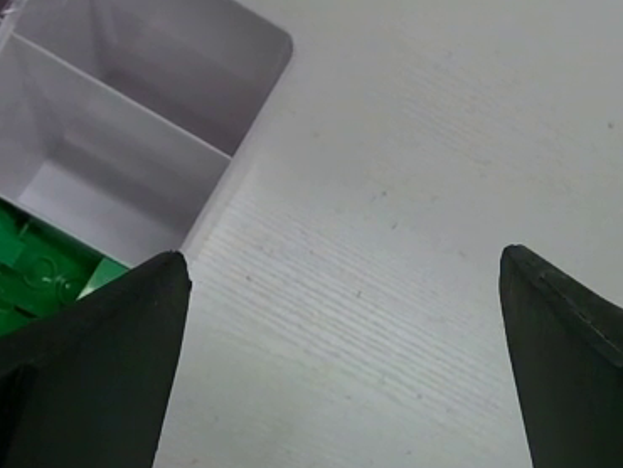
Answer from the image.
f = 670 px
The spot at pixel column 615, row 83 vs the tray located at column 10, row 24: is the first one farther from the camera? Yes.
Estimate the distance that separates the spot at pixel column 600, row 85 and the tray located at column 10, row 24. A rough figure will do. 35 centimetres.
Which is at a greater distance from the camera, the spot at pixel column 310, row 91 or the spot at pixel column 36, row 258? The spot at pixel column 310, row 91.
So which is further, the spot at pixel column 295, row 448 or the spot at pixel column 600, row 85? The spot at pixel column 600, row 85.
